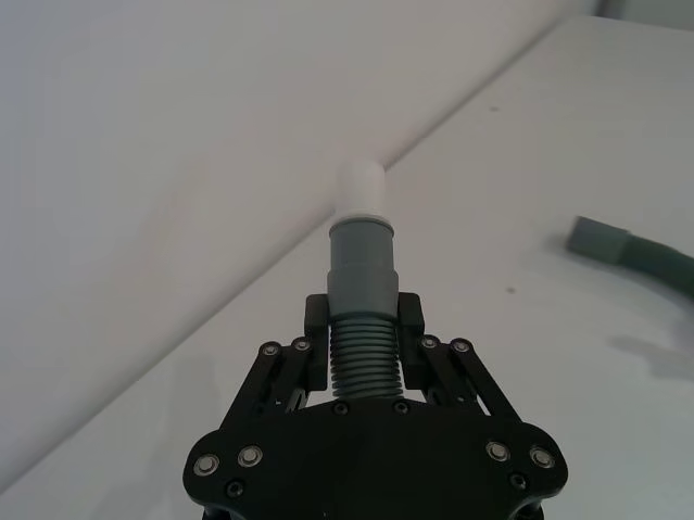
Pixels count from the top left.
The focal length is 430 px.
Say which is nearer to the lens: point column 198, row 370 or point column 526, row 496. point column 526, row 496
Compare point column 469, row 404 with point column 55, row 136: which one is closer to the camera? point column 469, row 404
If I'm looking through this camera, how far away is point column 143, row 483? ~9.2 inches
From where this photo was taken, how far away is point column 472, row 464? ~4.1 inches
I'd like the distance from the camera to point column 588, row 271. ~13.4 inches
